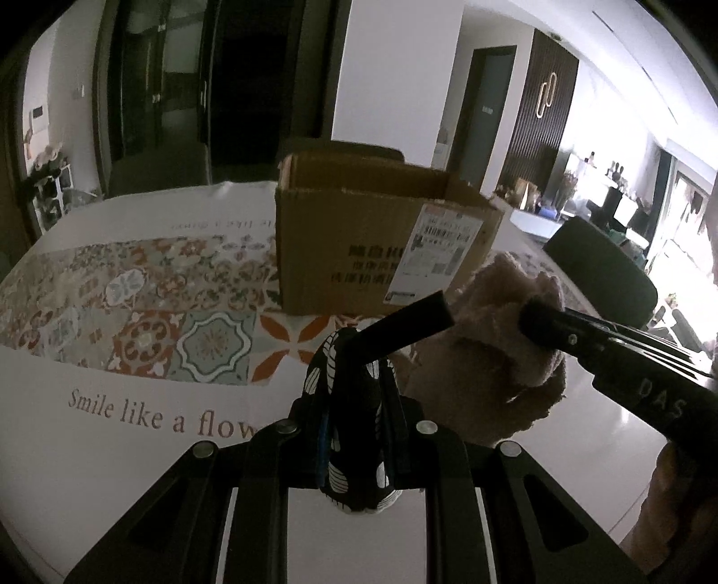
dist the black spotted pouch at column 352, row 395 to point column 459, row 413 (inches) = 4.0
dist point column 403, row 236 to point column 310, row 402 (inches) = 8.1
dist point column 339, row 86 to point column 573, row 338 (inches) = 59.5
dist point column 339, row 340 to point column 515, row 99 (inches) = 118.3
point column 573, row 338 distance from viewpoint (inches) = 3.8
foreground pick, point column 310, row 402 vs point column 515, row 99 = point column 310, row 402
